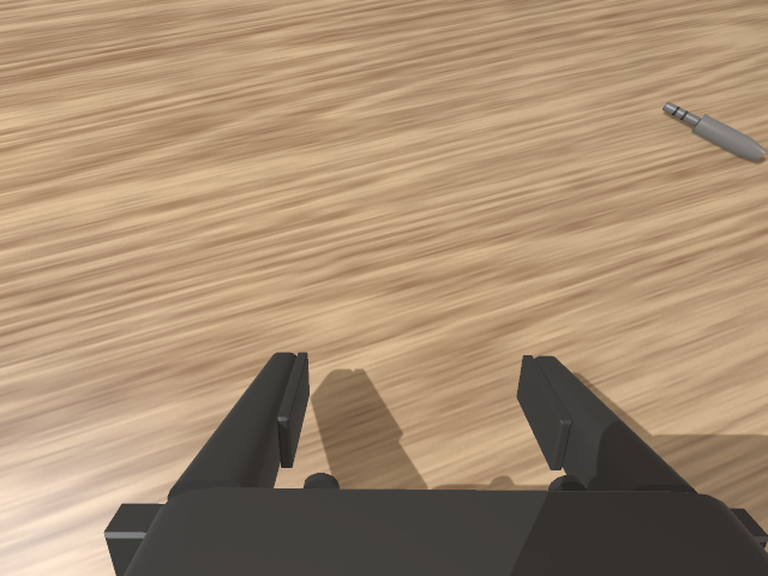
If the end effector should aim straight at the plug, what in-plane move is needed?
A) left: 11.9 cm, up: 5.2 cm
B) right: 11.9 cm, up: 5.2 cm
C) left: 11.9 cm, down: 5.2 cm
D) right: 11.9 cm, down: 5.2 cm
B)

Tell me the distance between the camera and point (126, 154).
A) 56.5 cm
B) 16.1 cm
C) 30.2 cm
D) 8.6 cm
B)

Before grasping point (460, 107), should you move the gripper right?
A) No
B) Yes
B)

Does aligning the hand with point (126, 154) involve moving right?
A) No
B) Yes
A)

aligned with point (615, 341) within 3.2 cm?
A) Yes
B) No
B)

Along the approach direction, how far is the plug past the fingertips?
A) 17.2 cm
B) 11.9 cm
C) 8.2 cm
D) 25.0 cm
C)

How much approach distance remains between the fingertips and point (460, 107)?
A) 9.6 cm
B) 4.7 cm
C) 19.7 cm
A)

Tell me the along-axis distance from the gripper's tips to point (615, 341).
A) 4.1 cm
B) 2.3 cm
C) 1.3 cm
B)

